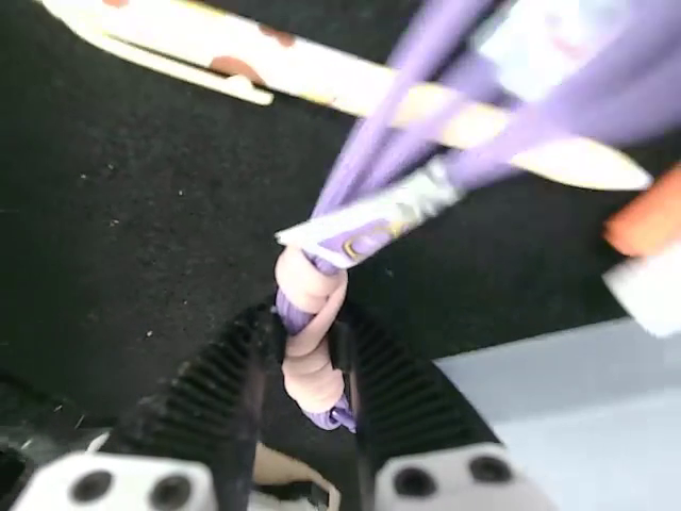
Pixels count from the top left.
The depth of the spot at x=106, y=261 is 14.5 cm.
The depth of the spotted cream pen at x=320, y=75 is 10.2 cm.
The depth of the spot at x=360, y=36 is 10.6 cm.
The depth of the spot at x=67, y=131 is 12.4 cm.
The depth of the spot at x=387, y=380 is 10.2 cm.
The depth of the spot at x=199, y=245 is 14.0 cm.
